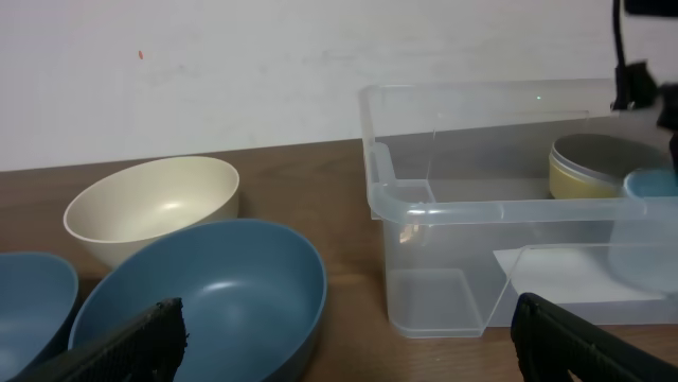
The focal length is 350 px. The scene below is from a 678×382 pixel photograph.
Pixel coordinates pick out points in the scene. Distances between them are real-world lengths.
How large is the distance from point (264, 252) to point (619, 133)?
431mm

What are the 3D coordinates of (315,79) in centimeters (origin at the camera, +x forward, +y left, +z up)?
(54.2, 4.1, 17.8)

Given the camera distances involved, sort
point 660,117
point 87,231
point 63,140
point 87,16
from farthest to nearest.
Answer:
1. point 63,140
2. point 87,16
3. point 87,231
4. point 660,117

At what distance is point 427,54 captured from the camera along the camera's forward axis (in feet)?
1.785

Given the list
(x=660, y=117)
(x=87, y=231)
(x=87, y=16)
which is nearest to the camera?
(x=660, y=117)

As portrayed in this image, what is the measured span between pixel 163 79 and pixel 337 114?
27.1 centimetres

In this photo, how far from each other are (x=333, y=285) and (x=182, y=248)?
0.137m

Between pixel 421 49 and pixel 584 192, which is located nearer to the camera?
pixel 584 192

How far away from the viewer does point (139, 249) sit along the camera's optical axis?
286mm

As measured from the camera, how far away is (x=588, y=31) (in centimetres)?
55.7

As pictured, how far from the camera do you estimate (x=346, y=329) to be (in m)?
0.280

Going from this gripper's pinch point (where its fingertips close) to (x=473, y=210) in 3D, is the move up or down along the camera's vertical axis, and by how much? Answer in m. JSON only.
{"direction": "up", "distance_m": 0.023}

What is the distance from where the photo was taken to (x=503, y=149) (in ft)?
1.404

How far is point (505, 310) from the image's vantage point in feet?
0.821

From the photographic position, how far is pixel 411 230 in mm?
198

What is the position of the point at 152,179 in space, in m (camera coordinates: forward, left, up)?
(0.414, 0.228, 0.015)

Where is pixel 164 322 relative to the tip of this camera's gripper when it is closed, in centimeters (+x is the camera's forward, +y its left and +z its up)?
(-1.0, 4.3, 0.1)

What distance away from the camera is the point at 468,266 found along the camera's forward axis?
0.213 meters

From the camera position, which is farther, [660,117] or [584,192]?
[584,192]

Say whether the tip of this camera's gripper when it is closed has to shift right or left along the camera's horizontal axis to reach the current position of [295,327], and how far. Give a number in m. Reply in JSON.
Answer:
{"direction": "left", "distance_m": 0.036}

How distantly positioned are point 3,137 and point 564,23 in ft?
2.944

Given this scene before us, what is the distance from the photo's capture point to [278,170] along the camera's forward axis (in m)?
0.517

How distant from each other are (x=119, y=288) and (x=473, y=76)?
0.566 metres

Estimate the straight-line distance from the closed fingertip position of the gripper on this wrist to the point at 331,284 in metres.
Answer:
0.233

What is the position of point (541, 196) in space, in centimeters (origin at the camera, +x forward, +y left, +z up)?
(42.0, -24.7, -0.6)

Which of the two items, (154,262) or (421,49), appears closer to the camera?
(154,262)

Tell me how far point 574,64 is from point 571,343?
2.196ft
